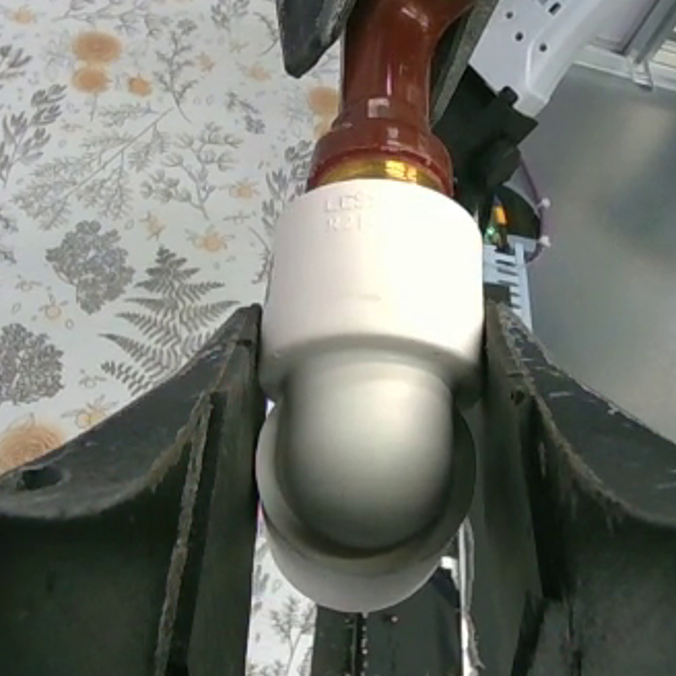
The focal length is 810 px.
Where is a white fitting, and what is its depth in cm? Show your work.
Location: (372, 301)
Edges: (359, 610), (378, 179)
Size in the image = √((378 - 359)² + (610 - 179)²) = 431 px
True size ≈ 6.6 cm
Distance from the camera = focal length · true size / size in the image = 810 · 6.6 / 431 = 12.4 cm
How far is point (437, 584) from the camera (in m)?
0.489
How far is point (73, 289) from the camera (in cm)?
54.0
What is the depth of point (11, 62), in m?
0.644
